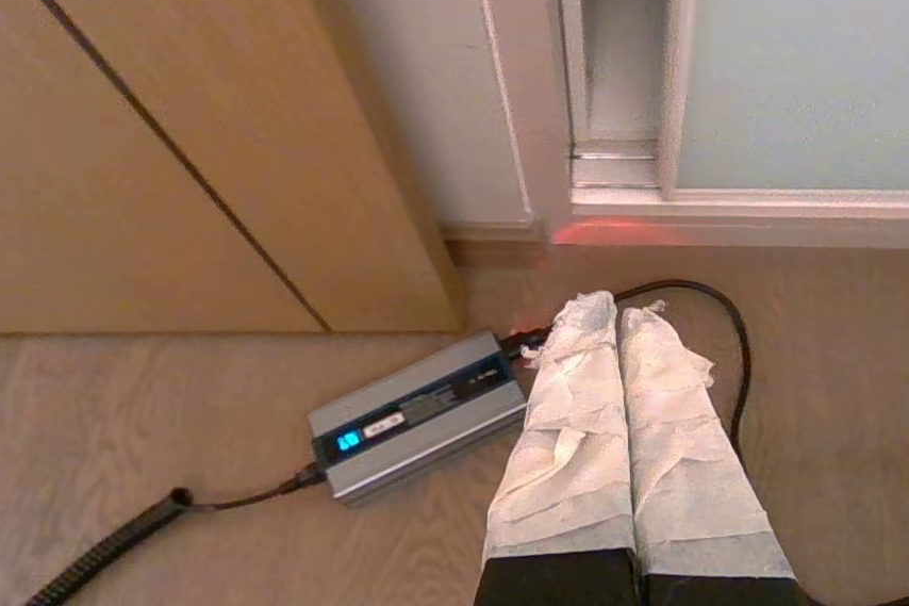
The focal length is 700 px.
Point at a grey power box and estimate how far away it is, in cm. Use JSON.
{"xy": [450, 398], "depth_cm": 72.4}
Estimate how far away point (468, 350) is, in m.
0.746
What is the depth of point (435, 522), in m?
0.723
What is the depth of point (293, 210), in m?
0.589
